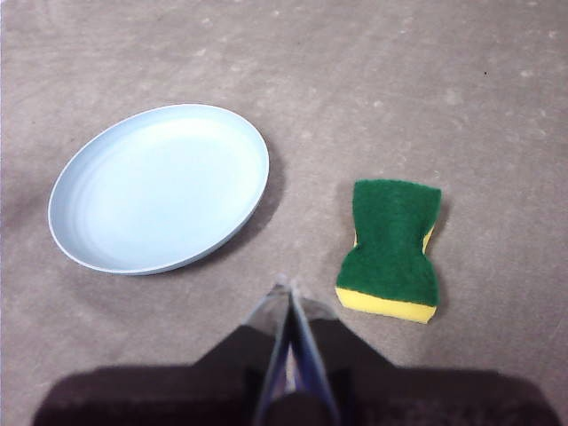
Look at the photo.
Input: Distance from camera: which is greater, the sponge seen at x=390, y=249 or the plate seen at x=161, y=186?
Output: The plate.
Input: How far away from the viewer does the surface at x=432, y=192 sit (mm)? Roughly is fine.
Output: 308 millimeters.
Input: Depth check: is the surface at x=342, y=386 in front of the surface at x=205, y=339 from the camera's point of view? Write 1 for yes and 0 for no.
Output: 1
